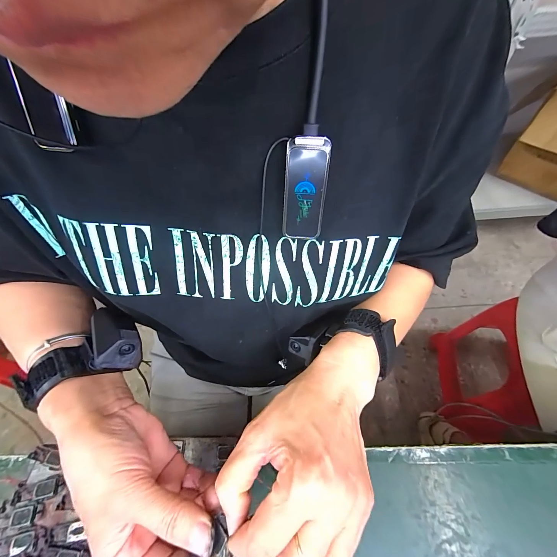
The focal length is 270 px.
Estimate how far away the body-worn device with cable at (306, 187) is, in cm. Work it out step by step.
Edge pixels: (310, 135), (299, 238)
Physical span ≈ 6.8 cm
Span in the image = √((310 − 299)² + (238 − 135)²) = 104 px
Depth = focal length × physical span ÷ span in the image = 270 × 6.8 ÷ 104 = 17.7 cm
